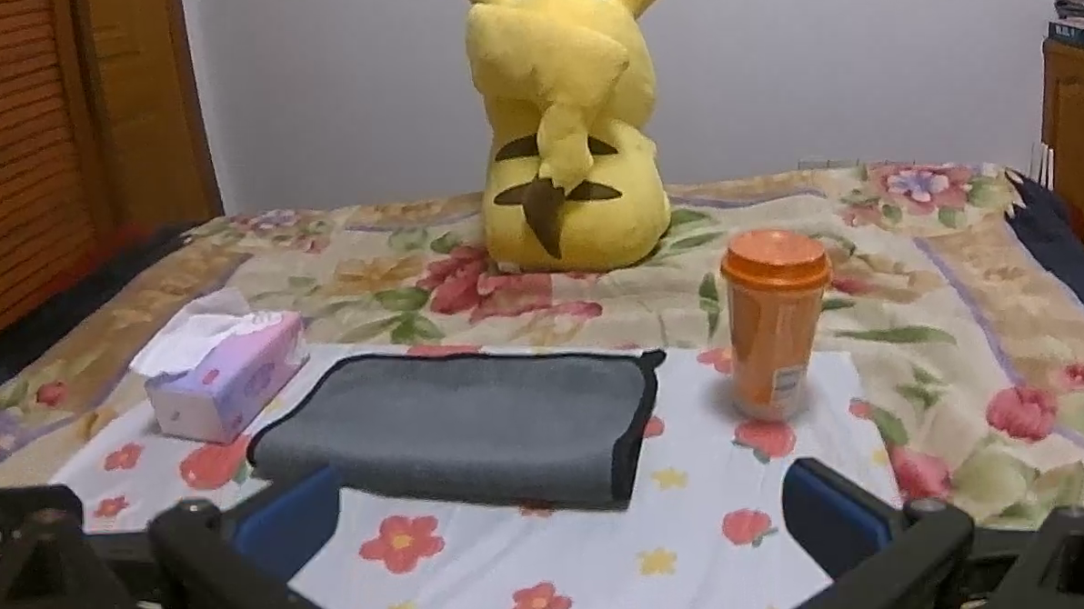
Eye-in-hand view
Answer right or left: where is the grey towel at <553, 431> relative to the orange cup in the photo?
left
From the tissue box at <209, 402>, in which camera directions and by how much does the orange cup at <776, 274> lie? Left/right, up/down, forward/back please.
right: 0.447 m, up: 0.103 m, back: 0.060 m
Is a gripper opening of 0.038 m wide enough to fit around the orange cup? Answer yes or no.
no
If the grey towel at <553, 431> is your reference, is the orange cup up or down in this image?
up
